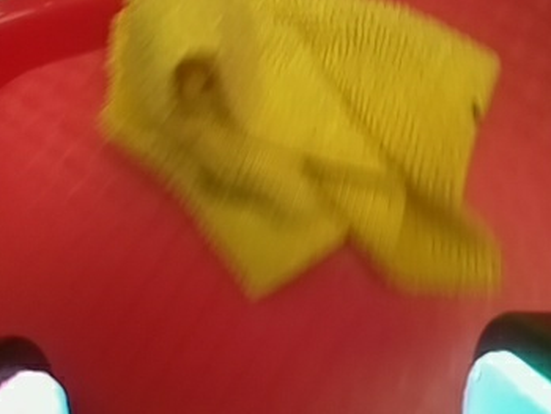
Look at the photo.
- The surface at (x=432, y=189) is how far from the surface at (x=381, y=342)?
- Close to 0.042 m.
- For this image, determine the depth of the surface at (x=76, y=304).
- Its depth is about 0.145 m.
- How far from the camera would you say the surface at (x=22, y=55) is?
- Estimated at 0.153 m.
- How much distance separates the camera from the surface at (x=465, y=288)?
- Roughly 0.139 m from the viewpoint.
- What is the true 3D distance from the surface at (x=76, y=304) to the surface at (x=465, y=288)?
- I get 0.106 m.
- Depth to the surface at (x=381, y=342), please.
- Maybe 0.138 m.
